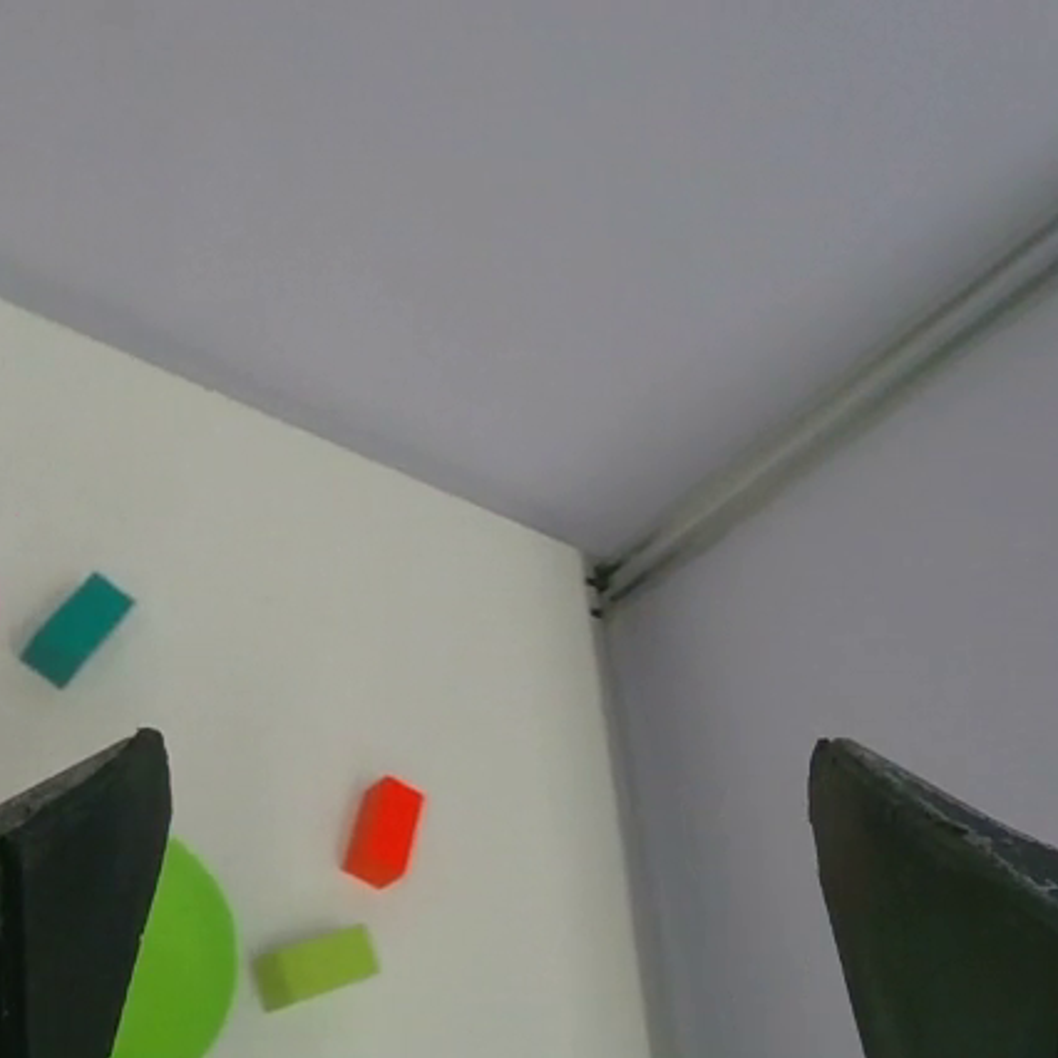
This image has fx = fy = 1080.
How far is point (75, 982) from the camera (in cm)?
11.5
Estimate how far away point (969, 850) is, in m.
0.10
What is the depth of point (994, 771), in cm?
57.0
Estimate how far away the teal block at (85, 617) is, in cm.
50.2
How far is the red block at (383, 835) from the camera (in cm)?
56.0
